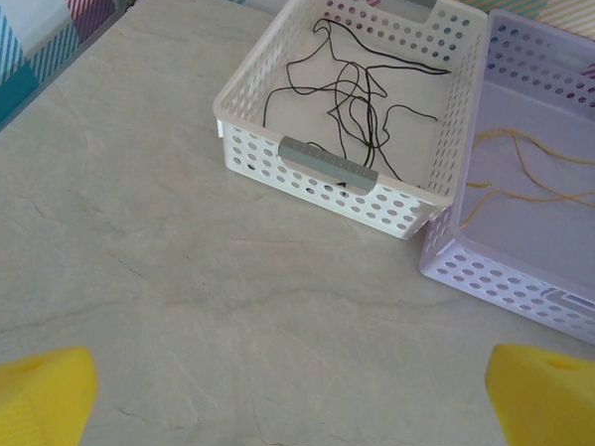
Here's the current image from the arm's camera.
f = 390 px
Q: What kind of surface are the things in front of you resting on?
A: A grey, stone-look surface with faint veins
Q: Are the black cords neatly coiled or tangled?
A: Loosely tangled
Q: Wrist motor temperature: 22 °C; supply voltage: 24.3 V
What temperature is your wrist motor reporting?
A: 22 °C
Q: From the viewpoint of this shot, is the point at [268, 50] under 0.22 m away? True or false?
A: false
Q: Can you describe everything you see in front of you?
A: Two plastic baskets with holes in their sides, one white and one pale purple, sit side by side on a grey surface. The white one holds tangled black cords, and the purple one holds some yellowish-orange cords. Two yellow gripper fingers show at the bottom corners, and there is some colourful patterned material along the top.
